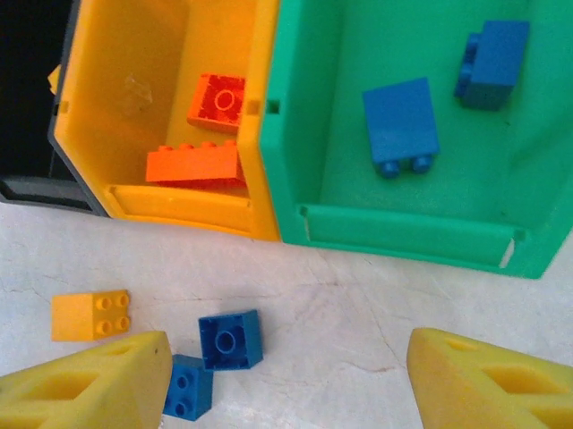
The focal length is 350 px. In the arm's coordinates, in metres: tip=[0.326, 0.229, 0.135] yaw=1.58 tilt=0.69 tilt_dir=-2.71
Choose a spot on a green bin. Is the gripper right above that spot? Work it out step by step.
Green bin: at (403, 234)
Spot straight below the gripper: (354, 306)
Gap right in the picture: about 0.029 m
Gap up in the picture: about 0.037 m
Picture right, in the arm's axes = (cos(yaw), sin(yaw)) = (cos(1.58), sin(1.58)) = (-0.009, 1.000)
Picture up, in the arm's axes = (-sin(yaw), cos(yaw)) = (-1.000, -0.009)
Move = gap right * picture right + gap up * picture up = 0.029 * (-0.009, 1.000) + 0.037 * (-1.000, -0.009) = (-0.037, 0.029) m
New position = tip + move = (0.326, 0.229) + (-0.037, 0.029) = (0.289, 0.258) m
Length of the move = sqrt((-0.037)^2 + 0.029^2) = 0.047 m
Lined up (within 0.02 m)? 0.047 >= 0.02, so no
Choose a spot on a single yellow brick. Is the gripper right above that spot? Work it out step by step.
Single yellow brick: at (90, 315)
Spot straight below the gripper: (354, 306)
Gap right in the picture: about -0.170 m
Gap up in the picture: about -0.006 m
Picture right, in the arm's axes = (cos(yaw), sin(yaw)) = (cos(1.58), sin(1.58)) = (-0.009, 1.000)
Picture up, in the arm's axes = (-sin(yaw), cos(yaw)) = (-1.000, -0.009)
Move = gap right * picture right + gap up * picture up = -0.170 * (-0.009, 1.000) + (-0.006) * (-1.000, -0.009) = (0.008, -0.170) m
New position = tip + move = (0.326, 0.229) + (0.008, -0.170) = (0.334, 0.059) m
Length of the move = sqrt(0.008^2 + (-0.170)^2) = 0.170 m
Lined up (within 0.02 m)? 0.170 >= 0.02, so no
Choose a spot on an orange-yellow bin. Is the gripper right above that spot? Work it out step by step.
Orange-yellow bin: at (180, 204)
Spot straight below the gripper: (354, 306)
Gap right in the picture: about -0.090 m
Gap up in the picture: about 0.060 m
Picture right, in the arm's axes = (cos(yaw), sin(yaw)) = (cos(1.58), sin(1.58)) = (-0.009, 1.000)
Picture up, in the arm's axes = (-sin(yaw), cos(yaw)) = (-1.000, -0.009)
Move = gap right * picture right + gap up * picture up = -0.090 * (-0.009, 1.000) + 0.060 * (-1.000, -0.009) = (-0.059, -0.091) m
New position = tip + move = (0.326, 0.229) + (-0.059, -0.091) = (0.267, 0.138) m
Length of the move = sqrt((-0.059)^2 + (-0.091)^2) = 0.108 m
Lined up (within 0.02 m)? 0.108 >= 0.02, so no
